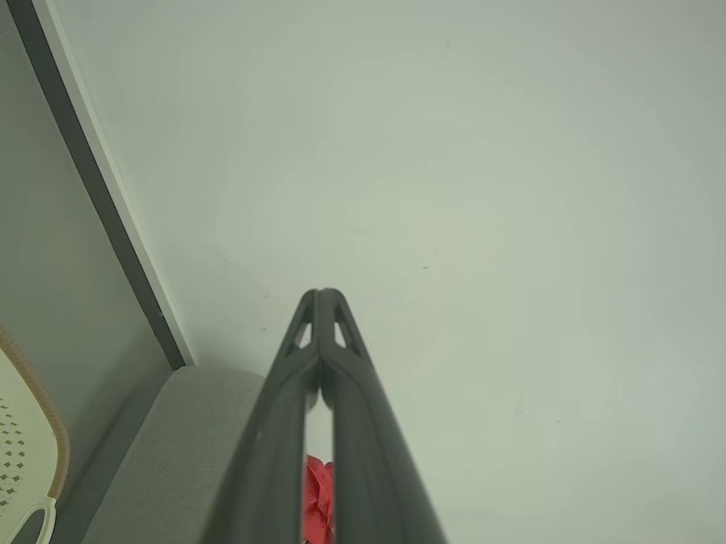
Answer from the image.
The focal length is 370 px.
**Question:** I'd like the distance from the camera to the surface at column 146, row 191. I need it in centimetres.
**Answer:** 62.0 centimetres

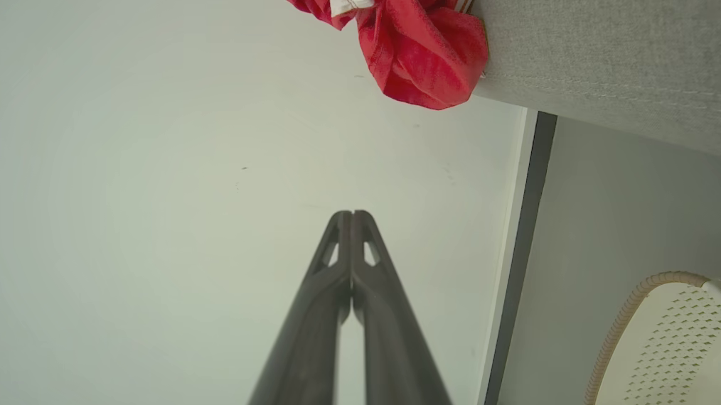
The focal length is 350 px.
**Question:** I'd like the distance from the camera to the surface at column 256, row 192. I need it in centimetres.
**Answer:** 67.2 centimetres

